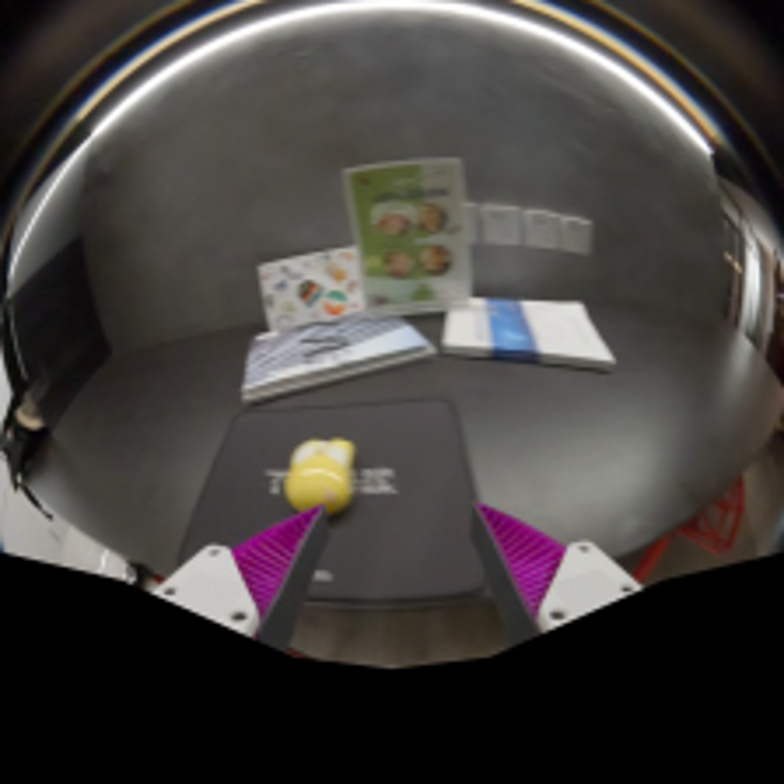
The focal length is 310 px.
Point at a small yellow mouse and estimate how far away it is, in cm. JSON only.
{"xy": [323, 470], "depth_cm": 25.8}
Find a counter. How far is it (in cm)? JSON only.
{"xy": [141, 386], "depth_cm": 49.0}
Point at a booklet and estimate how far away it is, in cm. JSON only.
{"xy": [337, 355], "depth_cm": 48.6}
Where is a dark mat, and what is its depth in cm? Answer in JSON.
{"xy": [369, 463], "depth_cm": 31.6}
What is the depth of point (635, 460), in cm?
27.7
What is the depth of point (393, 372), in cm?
46.1
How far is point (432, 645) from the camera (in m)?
0.85
